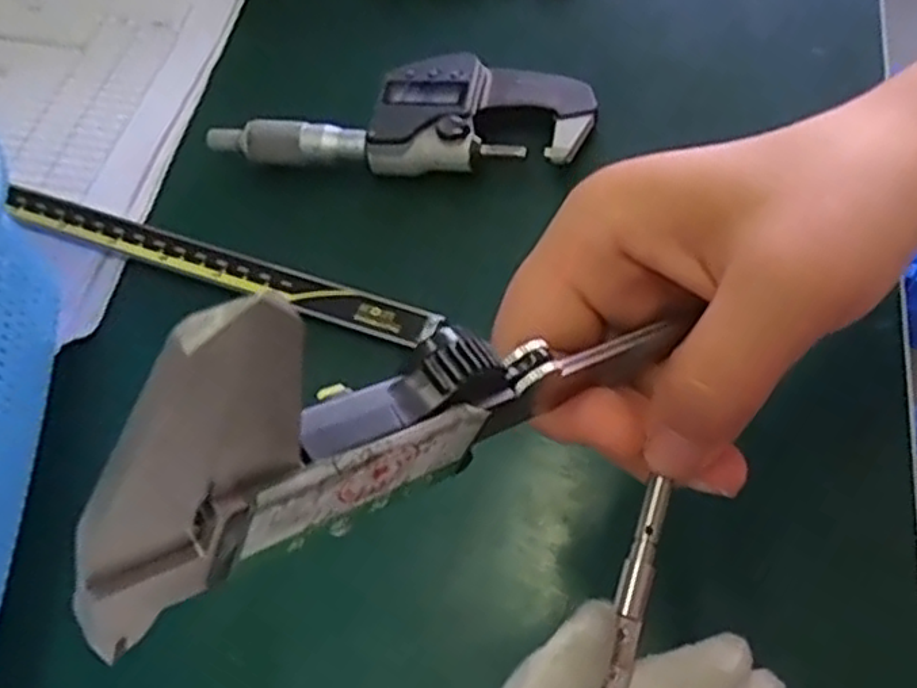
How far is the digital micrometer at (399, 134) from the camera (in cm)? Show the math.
Edge pixels: (206, 134), (596, 102)
Physical span ≈ 16.7 cm
Apparent span = √((596 - 206)² + (134 - 102)²) = 391 px
Focal length ≈ 830 px
Depth = focal length · physical span / apparent span = 830 · 16.7 / 391 = 35.5 cm
